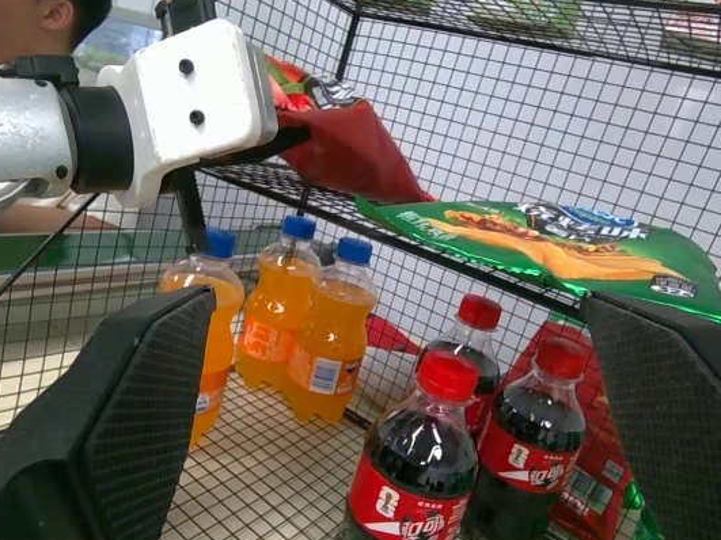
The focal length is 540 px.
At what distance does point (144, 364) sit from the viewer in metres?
0.070

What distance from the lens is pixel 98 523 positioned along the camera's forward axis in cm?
6.0

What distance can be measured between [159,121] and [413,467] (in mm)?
199

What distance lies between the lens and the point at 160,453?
0.245 feet

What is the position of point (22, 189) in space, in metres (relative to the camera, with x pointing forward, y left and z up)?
(0.196, 0.126, 0.030)

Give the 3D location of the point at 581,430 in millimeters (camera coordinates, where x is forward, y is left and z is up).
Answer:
(347, -143, -104)

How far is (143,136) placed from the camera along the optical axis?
0.201 meters

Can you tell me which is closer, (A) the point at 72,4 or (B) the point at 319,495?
(B) the point at 319,495

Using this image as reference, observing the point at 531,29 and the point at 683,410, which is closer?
the point at 683,410

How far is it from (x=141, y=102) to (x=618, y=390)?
7.22 inches

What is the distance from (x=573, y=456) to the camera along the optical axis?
0.344 metres

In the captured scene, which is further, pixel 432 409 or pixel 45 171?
pixel 432 409

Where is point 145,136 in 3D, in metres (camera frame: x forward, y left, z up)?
(0.200, 0.081, 0.050)

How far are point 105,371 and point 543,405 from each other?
12.85 inches

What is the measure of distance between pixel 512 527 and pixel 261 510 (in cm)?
16.8

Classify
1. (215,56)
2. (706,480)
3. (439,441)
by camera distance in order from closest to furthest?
(706,480), (215,56), (439,441)

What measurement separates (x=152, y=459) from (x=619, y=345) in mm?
75

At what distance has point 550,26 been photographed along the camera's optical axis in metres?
0.382

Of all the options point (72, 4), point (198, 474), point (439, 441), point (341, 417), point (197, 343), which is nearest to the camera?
point (197, 343)

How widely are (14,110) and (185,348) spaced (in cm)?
15.5

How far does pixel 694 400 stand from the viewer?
0.230ft

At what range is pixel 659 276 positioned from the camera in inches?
8.53

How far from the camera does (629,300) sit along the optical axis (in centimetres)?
9.2
